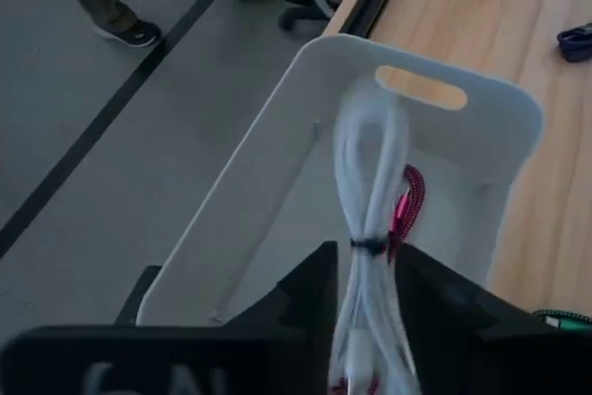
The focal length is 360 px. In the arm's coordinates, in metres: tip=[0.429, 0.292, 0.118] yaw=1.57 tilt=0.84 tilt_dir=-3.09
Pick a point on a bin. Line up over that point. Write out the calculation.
Bin: at (469, 165)
Going straight down, the gripper lands at: (369, 326)
Gap right in the picture ≈ 0.076 m
Gap up in the picture ≈ 0.108 m
Picture right, in the arm's axes = (cos(yaw), sin(yaw)) = (cos(1.57), sin(1.57)) = (0.001, 1.000)
Picture up, in the arm's axes = (-sin(yaw), cos(yaw)) = (-1.000, 0.001)
Move = gap right × picture right + gap up × picture up = 0.076 × (0.001, 1.000) + 0.108 × (-1.000, 0.001) = (-0.108, 0.076) m
New position = tip + move = (0.429, 0.292) + (-0.108, 0.076) = (0.321, 0.368) m
Distance to move = √((-0.108)² + 0.076²) = 0.132 m
Lined up before the move (within 0.02 m)? 0.132 ≥ 0.02, so no
